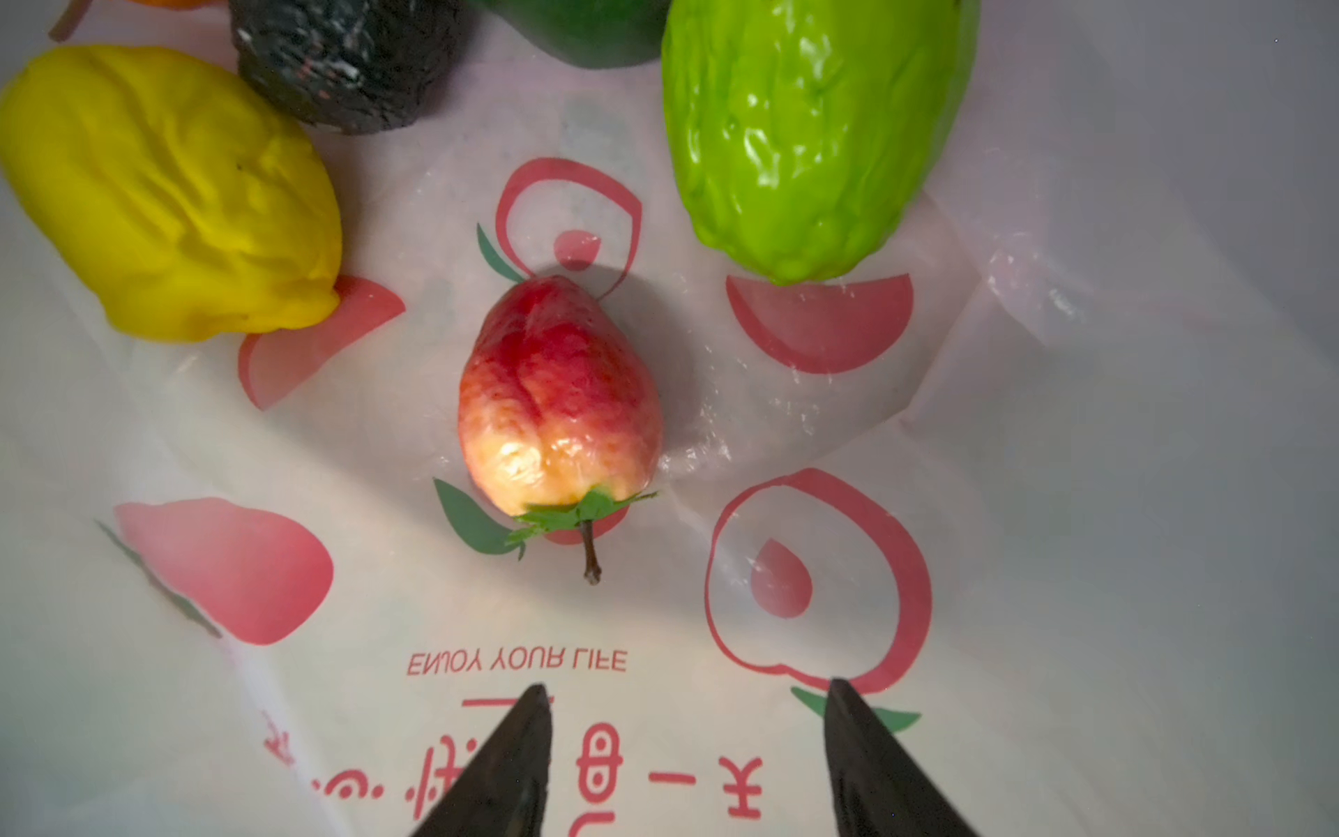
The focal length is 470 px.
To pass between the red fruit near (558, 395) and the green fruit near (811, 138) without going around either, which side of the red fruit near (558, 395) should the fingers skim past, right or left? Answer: Right.
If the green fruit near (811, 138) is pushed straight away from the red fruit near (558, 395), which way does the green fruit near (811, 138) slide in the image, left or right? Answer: Right.
